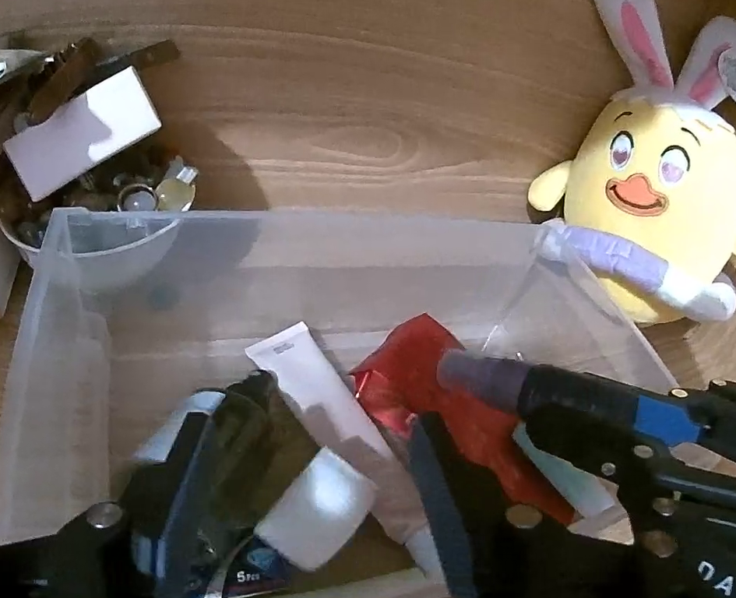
What is the depth value of the surface at <336, 491> (cm)? Format: JSON

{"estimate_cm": 15.1}

What is the depth value of the surface at <313, 179> (cm)? Format: JSON

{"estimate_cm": 32.5}

What is the depth value of the surface at <375, 89> (cm)? Format: JSON

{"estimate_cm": 29.4}

What is the depth value of the surface at <586, 270> (cm)? Format: JSON

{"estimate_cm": 24.0}

What is the depth value of the surface at <118, 66> (cm)? Format: JSON

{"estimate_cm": 17.7}

What is the depth value of the surface at <678, 497> (cm)? Format: JSON

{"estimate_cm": 10.4}

From this vantage point, how far off is the surface at <478, 142> (cm)? Format: JSON

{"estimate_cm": 35.0}

How far apart, point to point, are the surface at <586, 270> and the surface at <118, 66> (cm)? Format: JSON

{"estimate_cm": 25.4}

